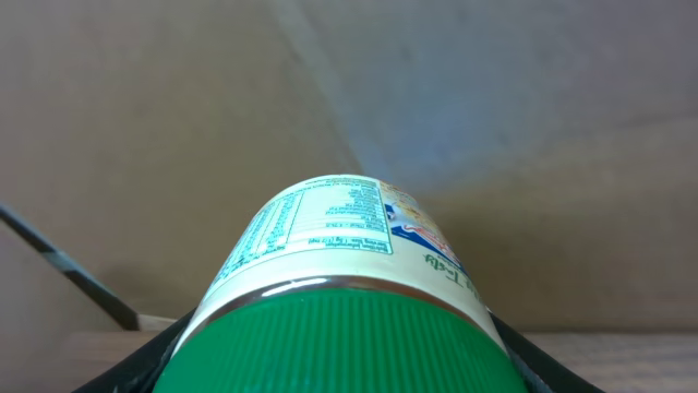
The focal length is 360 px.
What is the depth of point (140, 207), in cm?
33.8
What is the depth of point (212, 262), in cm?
34.9
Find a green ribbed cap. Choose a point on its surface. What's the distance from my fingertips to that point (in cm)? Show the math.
Where the fingertips would meet: pixel (345, 325), depth ≈ 9.5 cm
Green ribbed cap: pixel (323, 340), depth ≈ 5.5 cm
Forward = object depth - fingertip depth = 5.5 - 9.5 = -4.0 cm
Right of the fingertips ≈ -0.3 cm
Down from the fingertips ≈ -1.2 cm
Total distance = √(forward² + right² + down²) = √((-4.0)² + (-0.3)² + (-1.2)²) = 4.2 cm
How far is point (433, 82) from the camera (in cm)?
15.7
